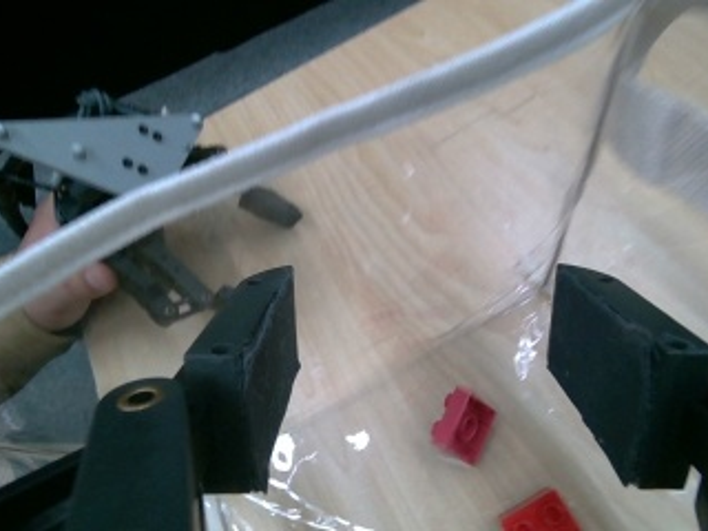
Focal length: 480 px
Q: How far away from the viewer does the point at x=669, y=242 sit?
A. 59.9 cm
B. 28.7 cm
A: B. 28.7 cm
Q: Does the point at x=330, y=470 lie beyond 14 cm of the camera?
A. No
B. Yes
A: B. Yes
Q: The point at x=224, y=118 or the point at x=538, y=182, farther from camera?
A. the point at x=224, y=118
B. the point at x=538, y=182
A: A. the point at x=224, y=118
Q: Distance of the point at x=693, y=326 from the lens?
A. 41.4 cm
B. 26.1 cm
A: B. 26.1 cm
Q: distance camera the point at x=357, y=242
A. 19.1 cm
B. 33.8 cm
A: B. 33.8 cm
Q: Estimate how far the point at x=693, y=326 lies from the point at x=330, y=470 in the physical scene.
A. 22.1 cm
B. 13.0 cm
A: A. 22.1 cm
